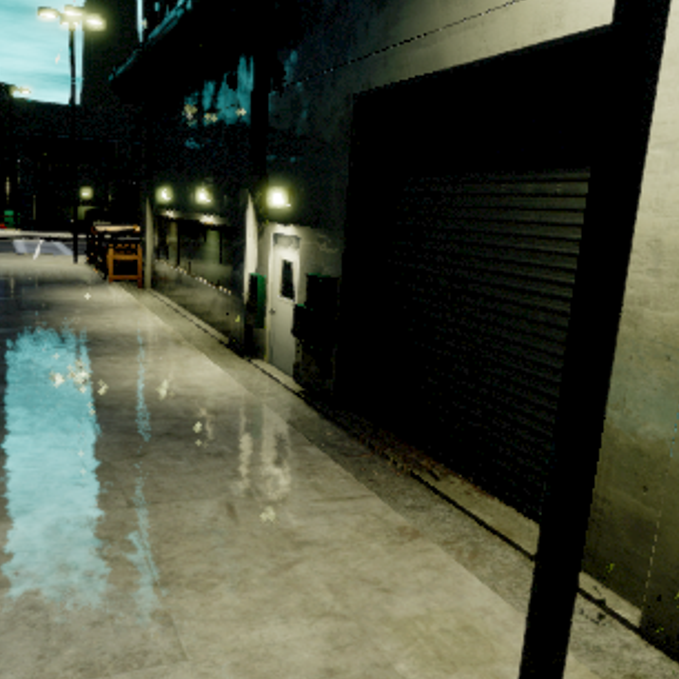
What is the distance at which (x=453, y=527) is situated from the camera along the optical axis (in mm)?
7124

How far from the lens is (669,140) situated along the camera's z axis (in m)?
5.48

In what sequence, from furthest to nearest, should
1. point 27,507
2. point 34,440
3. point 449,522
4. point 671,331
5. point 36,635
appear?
point 34,440 > point 449,522 > point 27,507 > point 671,331 > point 36,635

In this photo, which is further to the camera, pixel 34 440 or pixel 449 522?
pixel 34 440

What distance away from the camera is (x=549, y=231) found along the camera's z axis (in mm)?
7067

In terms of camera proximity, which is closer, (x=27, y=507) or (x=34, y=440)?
(x=27, y=507)

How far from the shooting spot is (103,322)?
16.5 m

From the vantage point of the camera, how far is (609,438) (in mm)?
5982

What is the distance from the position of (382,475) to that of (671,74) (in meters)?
5.01

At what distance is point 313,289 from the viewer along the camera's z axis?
11016mm

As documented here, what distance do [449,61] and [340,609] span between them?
592 centimetres

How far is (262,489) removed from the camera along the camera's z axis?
735 centimetres

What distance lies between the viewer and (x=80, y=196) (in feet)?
172

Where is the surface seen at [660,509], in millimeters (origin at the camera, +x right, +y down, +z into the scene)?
(2457, 1327, 5524)

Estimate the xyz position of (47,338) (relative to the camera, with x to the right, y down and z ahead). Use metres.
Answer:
(-5.99, 0.02, 14.28)

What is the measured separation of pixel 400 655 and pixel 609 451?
253 cm

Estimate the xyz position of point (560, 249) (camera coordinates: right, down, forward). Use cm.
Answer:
(209, -83, 693)

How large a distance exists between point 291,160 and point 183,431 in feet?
18.0

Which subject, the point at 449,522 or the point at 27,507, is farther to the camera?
the point at 449,522

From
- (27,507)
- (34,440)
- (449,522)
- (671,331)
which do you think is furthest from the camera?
(34,440)

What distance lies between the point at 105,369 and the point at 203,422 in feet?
11.2

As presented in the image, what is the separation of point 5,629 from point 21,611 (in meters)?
0.22

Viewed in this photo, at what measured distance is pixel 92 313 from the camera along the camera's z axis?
17617 millimetres
